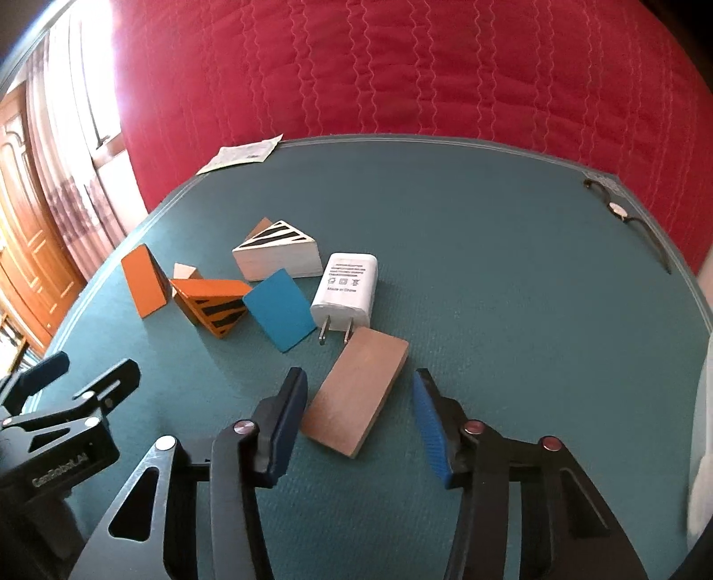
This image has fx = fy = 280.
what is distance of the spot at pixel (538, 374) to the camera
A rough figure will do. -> 5 inches
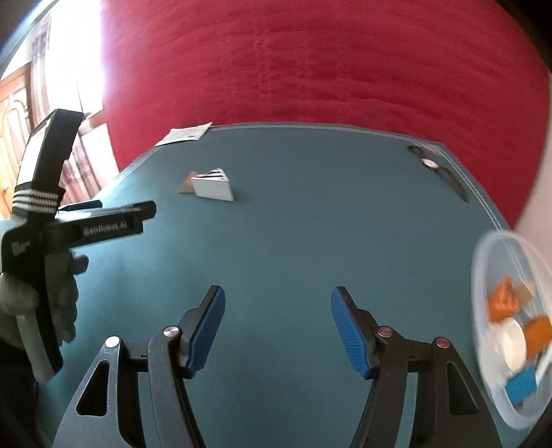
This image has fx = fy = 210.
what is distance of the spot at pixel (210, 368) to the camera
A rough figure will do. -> 5 inches
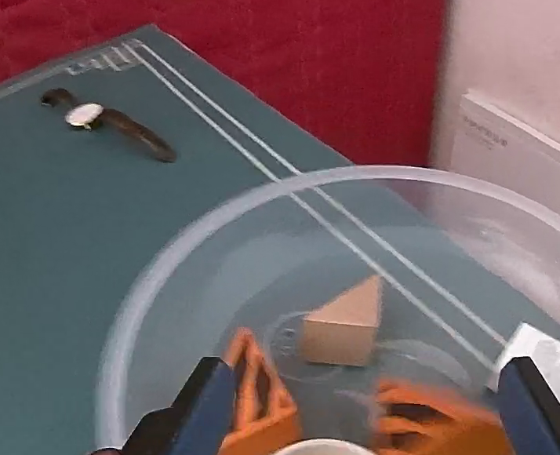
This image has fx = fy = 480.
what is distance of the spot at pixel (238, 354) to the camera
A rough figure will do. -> 7 inches
